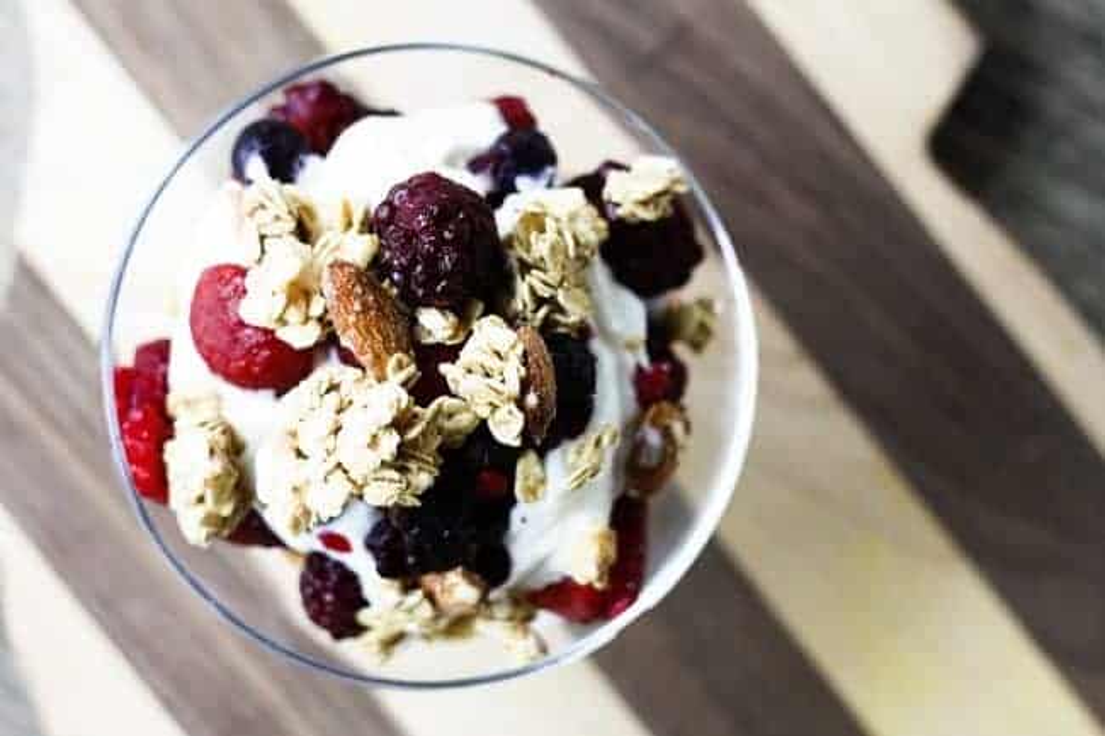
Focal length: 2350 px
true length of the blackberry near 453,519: 3 cm.
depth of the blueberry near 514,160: 39 cm.
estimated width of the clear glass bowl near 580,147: 11 cm.
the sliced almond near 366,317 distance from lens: 36 cm.
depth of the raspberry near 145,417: 39 cm.
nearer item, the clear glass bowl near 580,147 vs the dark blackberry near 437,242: The dark blackberry.
